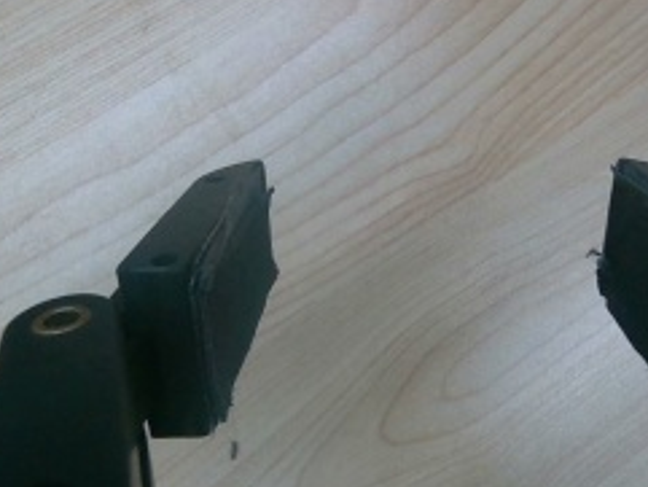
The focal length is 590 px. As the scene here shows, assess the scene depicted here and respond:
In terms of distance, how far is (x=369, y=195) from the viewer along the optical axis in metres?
0.182

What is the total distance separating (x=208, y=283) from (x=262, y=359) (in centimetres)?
10.1

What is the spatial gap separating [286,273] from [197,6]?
0.093m

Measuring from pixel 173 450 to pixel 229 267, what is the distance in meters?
0.106

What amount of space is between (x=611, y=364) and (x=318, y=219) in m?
0.100

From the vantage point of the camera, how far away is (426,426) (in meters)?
0.171

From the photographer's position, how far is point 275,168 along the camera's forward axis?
186mm

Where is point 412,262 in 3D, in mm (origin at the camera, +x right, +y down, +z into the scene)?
(28, 6, 178)

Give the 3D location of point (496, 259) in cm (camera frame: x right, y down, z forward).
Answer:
(5.3, 0.5, 17.5)

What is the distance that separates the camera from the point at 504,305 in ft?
0.569

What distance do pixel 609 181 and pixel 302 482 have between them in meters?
0.131

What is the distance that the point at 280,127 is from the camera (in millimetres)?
187

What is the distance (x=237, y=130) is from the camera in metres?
0.188

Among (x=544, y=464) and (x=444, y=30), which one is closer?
(x=544, y=464)

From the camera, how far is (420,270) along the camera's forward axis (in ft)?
0.581

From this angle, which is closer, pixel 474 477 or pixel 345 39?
pixel 474 477

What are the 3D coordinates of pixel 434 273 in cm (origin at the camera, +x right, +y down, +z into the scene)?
(3.4, 0.9, 17.7)

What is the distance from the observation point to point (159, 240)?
8.6 cm

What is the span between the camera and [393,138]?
0.183m

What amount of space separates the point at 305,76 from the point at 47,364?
13.8 cm

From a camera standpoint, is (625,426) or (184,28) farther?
(184,28)
